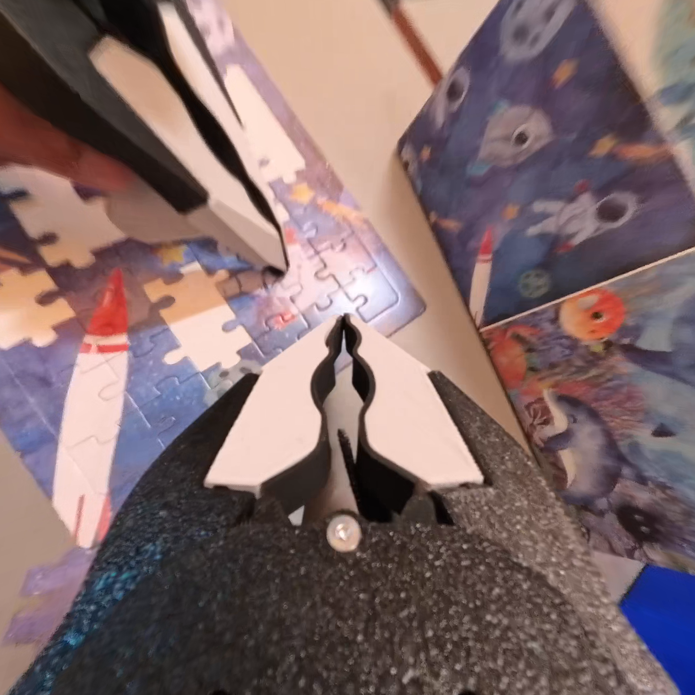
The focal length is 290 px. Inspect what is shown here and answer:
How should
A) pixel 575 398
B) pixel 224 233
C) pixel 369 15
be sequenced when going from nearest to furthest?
1. pixel 224 233
2. pixel 575 398
3. pixel 369 15

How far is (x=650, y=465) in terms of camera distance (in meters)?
0.148

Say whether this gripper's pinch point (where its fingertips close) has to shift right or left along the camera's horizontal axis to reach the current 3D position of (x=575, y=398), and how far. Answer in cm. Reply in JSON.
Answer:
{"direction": "right", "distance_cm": 13.2}

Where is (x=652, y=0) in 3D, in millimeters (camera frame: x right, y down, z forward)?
(115, -131, 110)

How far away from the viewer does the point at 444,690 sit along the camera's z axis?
0.120 feet

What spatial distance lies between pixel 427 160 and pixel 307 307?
132 mm

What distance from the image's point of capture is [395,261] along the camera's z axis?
199mm

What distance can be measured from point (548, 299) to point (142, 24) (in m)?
0.212

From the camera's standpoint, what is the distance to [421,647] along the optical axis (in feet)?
0.130

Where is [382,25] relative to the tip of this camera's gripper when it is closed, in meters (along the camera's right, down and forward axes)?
(0.030, -0.250, 0.088)

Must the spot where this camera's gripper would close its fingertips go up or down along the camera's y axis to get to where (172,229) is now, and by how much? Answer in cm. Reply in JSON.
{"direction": "up", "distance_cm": 3.8}

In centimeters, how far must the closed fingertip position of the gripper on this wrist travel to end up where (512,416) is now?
13.7

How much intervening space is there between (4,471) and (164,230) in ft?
0.405

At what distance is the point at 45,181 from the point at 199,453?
0.182 m

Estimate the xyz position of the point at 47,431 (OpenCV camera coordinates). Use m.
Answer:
(-0.135, 0.038, 0.131)

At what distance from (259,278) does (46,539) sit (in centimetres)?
15.1

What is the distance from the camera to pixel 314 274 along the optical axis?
0.181 metres

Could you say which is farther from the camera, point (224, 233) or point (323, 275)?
point (323, 275)

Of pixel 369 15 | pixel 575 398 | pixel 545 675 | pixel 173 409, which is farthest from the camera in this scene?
pixel 369 15

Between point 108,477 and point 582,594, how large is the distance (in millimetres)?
172

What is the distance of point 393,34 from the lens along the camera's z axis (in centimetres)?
24.2

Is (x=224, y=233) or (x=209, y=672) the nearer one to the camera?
(x=209, y=672)

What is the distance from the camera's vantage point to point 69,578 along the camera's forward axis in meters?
0.123

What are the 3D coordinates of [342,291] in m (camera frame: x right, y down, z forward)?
(-0.003, -0.035, 0.184)

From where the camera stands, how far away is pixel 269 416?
0.080 m

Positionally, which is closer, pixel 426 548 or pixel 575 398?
pixel 426 548

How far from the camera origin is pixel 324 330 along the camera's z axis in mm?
118
